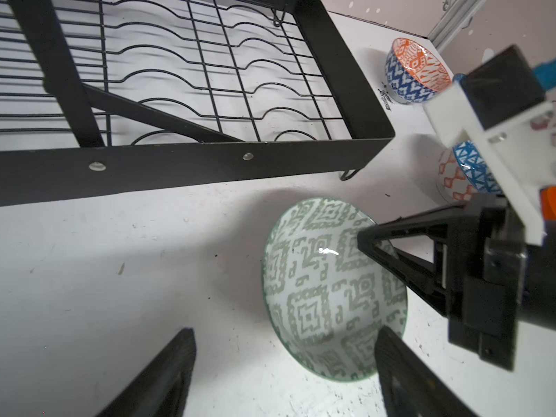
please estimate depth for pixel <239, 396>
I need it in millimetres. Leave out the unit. 170
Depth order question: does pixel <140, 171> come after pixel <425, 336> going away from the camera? nope
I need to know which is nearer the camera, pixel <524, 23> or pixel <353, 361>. pixel <353, 361>
